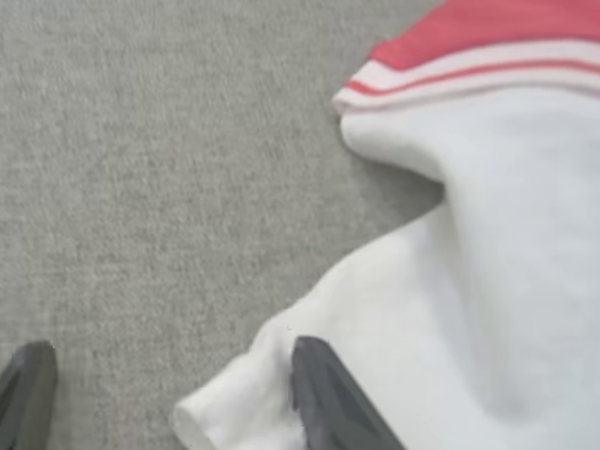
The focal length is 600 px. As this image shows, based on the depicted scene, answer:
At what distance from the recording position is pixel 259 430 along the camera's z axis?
0.307 feet

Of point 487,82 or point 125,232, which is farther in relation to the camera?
point 487,82

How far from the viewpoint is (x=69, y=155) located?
0.417 feet

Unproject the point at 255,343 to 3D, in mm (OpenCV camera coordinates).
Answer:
(-8, 21, 106)

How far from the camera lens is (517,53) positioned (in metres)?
0.14

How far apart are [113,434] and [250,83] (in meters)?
0.10

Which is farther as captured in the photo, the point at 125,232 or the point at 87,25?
the point at 87,25

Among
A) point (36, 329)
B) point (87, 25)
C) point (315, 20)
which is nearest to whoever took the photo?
point (36, 329)

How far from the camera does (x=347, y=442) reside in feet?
0.27

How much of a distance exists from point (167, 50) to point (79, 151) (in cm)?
4.4

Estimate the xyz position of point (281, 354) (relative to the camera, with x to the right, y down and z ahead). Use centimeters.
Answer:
(-0.3, 2.2, 10.3)

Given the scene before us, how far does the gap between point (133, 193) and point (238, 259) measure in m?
0.03

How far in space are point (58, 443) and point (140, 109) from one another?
0.08 meters

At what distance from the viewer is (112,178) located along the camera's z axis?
0.12m

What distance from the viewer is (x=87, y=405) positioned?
9.1 centimetres

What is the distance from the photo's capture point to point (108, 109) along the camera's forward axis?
0.14 metres

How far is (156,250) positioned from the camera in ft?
0.38

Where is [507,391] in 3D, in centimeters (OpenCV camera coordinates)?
(3.4, 2.8, 10.6)

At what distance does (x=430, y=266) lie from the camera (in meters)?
0.12

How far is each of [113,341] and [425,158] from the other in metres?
0.07

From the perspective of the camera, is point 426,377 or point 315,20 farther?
point 315,20

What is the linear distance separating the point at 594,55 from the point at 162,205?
8.9 centimetres

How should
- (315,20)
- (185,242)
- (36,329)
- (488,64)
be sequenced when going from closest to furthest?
1. (36,329)
2. (185,242)
3. (488,64)
4. (315,20)
